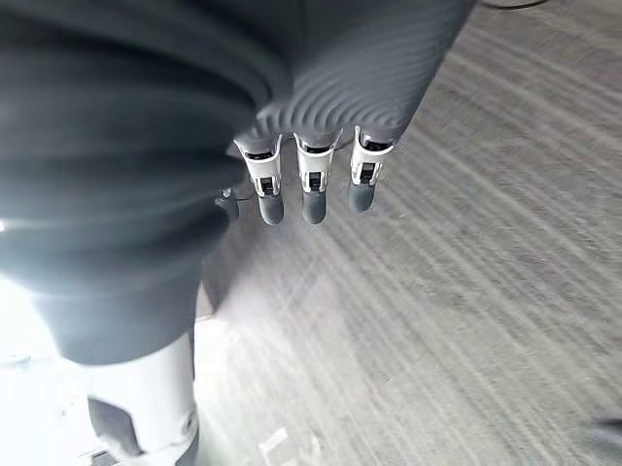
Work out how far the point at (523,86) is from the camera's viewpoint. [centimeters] 57.4
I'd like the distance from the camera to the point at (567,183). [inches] 20.4
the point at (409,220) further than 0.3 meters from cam yes
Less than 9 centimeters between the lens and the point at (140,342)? yes
